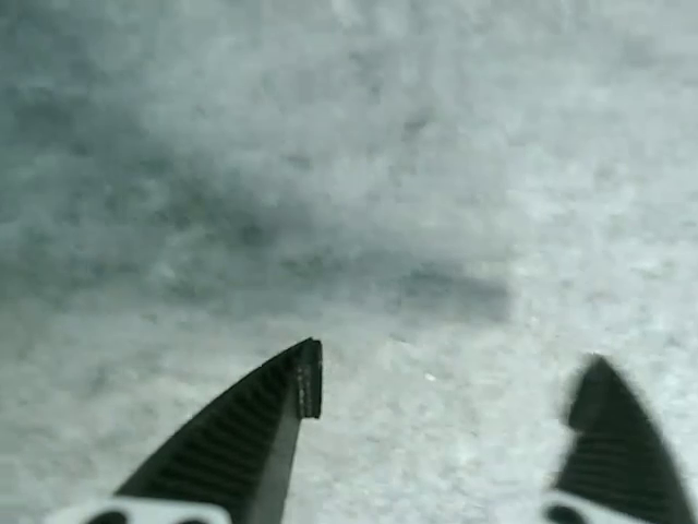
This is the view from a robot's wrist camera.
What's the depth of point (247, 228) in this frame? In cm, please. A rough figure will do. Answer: 13 centimeters
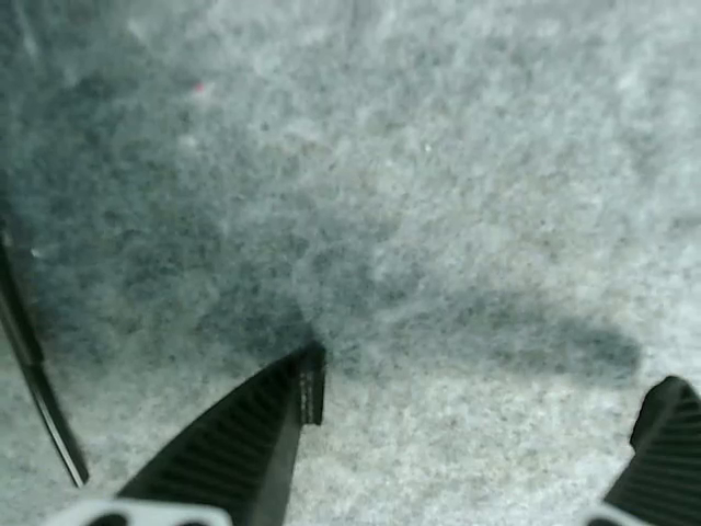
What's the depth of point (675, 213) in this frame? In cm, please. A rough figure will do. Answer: 10 centimeters
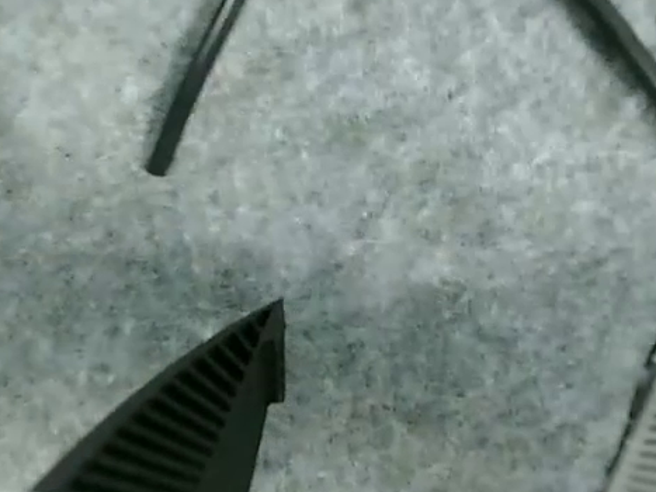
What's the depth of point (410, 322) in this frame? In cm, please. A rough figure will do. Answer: 15 centimeters
